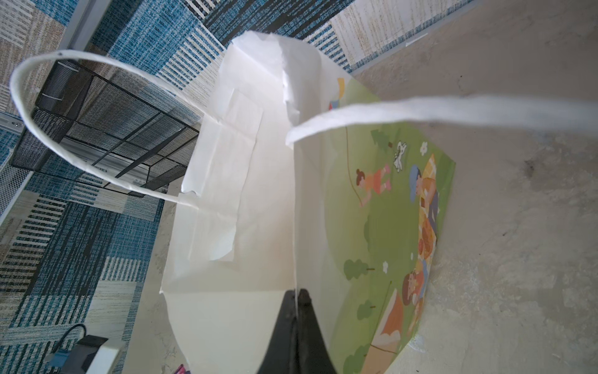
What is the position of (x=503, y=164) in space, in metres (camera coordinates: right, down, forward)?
(0.269, -0.025, 0.271)

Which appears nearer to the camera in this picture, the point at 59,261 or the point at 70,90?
the point at 70,90

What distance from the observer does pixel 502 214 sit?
10.07 inches

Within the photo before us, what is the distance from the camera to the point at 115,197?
776 mm

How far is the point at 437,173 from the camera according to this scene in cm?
26.1

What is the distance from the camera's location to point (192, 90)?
55.3cm

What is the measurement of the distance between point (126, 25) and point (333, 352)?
23.83 inches

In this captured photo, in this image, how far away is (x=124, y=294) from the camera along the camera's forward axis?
0.73m

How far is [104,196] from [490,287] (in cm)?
104.3

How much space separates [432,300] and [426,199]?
0.413 feet

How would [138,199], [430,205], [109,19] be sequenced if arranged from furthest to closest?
[138,199] → [109,19] → [430,205]

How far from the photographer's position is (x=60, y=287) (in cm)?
61.2

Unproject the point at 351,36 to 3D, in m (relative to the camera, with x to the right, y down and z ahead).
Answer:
(0.119, -0.293, 0.444)

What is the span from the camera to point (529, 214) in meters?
0.24

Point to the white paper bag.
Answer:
(259, 227)

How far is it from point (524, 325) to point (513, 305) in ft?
0.06

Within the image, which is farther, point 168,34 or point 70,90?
point 70,90

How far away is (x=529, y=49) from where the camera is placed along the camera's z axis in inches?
11.70
